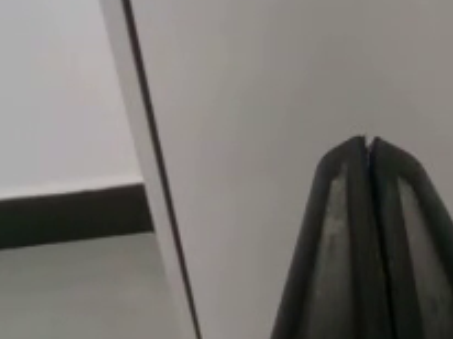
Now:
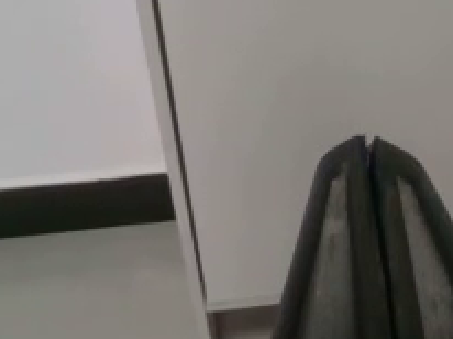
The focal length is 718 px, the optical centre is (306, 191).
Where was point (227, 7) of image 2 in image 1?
[218, 49]
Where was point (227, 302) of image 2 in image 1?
out of view
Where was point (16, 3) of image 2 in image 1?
out of view
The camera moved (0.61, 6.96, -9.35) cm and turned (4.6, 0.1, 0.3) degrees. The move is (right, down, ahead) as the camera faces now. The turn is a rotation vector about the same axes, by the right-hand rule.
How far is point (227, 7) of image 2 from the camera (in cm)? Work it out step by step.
Match in image 1: (218, 49)
Lens distortion: small
Without the rotation = (218, 49) rotated by (-4.6, -0.1, -0.3) degrees = (217, 109)
Parallax in y = 109 - 7 = 102 px
Pixels from centre = 109 - 191 = -82 px
Depth = (focal length × move down - pixels from centre × move ahead) / parallax = (718 × 6.96 - (-82) × (-9.35)) / 102 = (4997.28 - 766.7) / 102 = 4230.58 / 102 = 41.5 cm
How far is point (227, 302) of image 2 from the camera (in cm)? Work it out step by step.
Match in image 1: out of view, so can't triangulate
Estimated depth ≈ 58.4 cm
